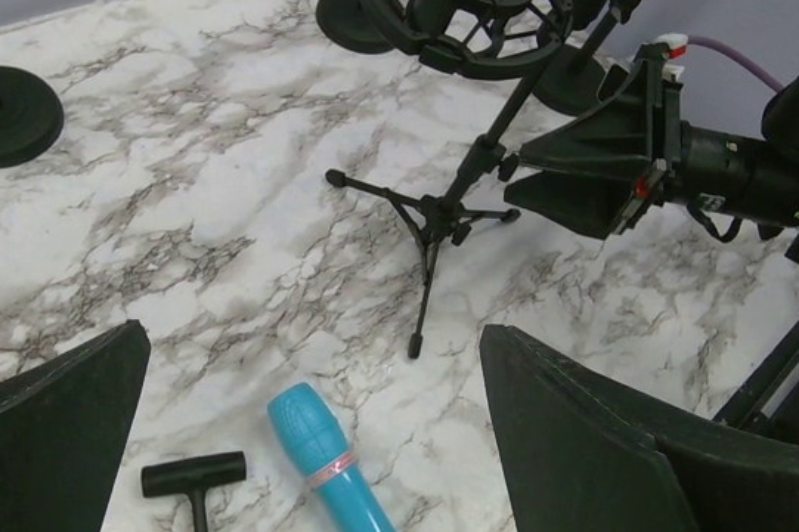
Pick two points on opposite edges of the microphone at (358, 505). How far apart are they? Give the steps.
True span ≈ 3.3 cm
Edges: (334, 521), (374, 496)
Span in the image = sqrt((374 - 334)^2 + (521 - 496)^2) = 47 px
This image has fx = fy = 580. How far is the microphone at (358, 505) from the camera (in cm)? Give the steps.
Distance from the camera = focal length * true span / span in the image = 580 * 3.3 / 47 = 40.7 cm
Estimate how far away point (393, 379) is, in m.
0.489
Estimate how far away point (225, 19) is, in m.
0.642
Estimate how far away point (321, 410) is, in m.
0.422
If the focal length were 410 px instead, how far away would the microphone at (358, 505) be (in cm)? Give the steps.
Distance from the camera = focal length * true span / span in the image = 410 * 3.3 / 47 = 28.8 cm
